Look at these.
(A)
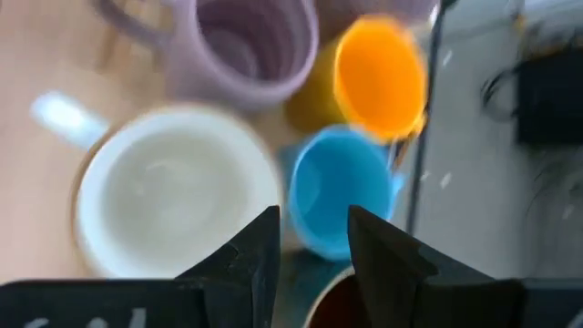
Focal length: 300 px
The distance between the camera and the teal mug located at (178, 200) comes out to 10in.
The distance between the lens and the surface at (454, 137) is 68in.
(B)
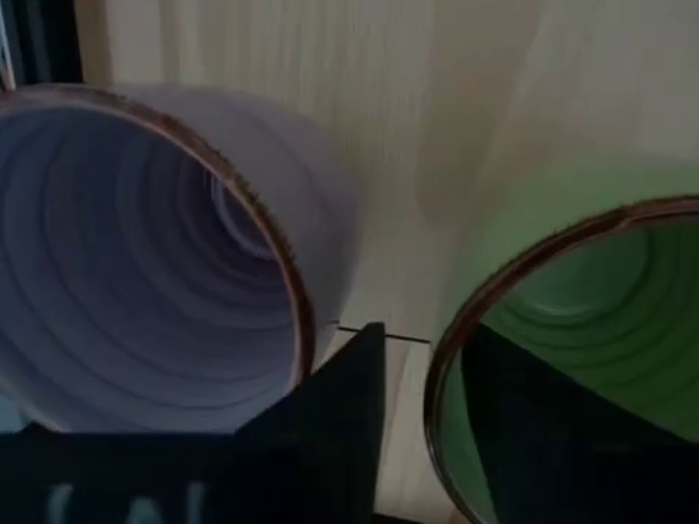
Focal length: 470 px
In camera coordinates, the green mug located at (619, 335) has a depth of 6in.
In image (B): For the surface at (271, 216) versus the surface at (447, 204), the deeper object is the surface at (447, 204).
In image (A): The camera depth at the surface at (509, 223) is 78in.
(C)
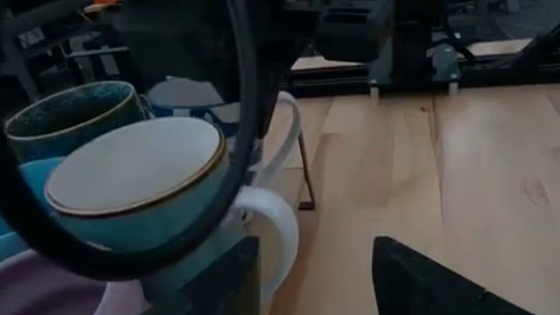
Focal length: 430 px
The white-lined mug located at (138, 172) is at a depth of 8in.
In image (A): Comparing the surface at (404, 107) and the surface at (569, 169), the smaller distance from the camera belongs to the surface at (404, 107).
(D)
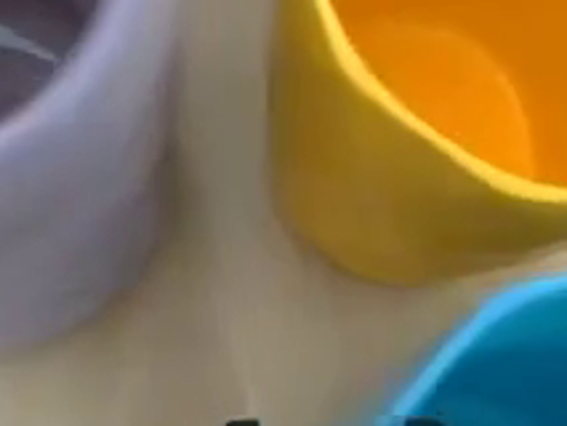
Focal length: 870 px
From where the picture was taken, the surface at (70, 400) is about 8in away.
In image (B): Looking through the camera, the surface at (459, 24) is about 6in away.
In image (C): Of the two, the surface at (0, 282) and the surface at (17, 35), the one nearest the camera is the surface at (0, 282).
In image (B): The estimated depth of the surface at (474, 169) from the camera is 7in.
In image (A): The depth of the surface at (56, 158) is 10in.
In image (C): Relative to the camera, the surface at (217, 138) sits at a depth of 9in.
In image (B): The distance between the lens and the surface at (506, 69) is 6in.
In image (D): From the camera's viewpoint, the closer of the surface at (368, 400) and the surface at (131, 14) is the surface at (131, 14).
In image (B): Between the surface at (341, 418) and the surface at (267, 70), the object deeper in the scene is the surface at (267, 70).
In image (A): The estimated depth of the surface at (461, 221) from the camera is 69in.
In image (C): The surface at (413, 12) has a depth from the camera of 22in.
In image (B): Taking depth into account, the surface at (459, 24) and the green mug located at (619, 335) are 5in apart.
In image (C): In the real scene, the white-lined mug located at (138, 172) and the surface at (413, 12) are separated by 19in, point to point.
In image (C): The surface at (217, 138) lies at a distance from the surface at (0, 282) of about 5in.
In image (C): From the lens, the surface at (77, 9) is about 143in away.
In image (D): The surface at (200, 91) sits 9in from the camera.
